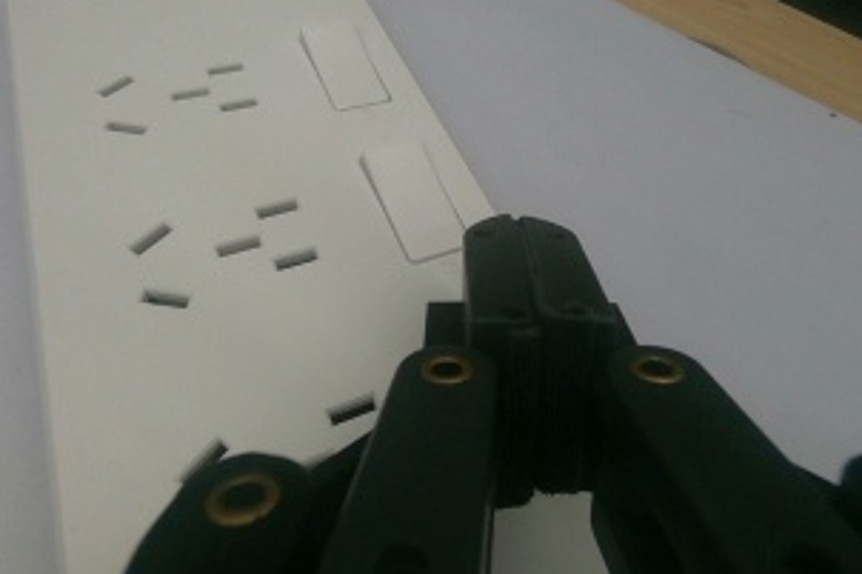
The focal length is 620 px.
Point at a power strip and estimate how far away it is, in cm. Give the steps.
Pixel: (255, 192)
Opposite edges: (34, 255), (489, 211)
Span in pixels = √((489 - 34)² + (255 - 211)²) = 457 px
Physical span ≈ 8.4 cm
Depth = focal length · physical span / span in pixels = 620 · 8.4 / 457 = 11.4 cm
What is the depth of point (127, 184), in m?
0.121
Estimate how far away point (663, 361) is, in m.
0.070
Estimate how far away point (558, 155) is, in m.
0.176
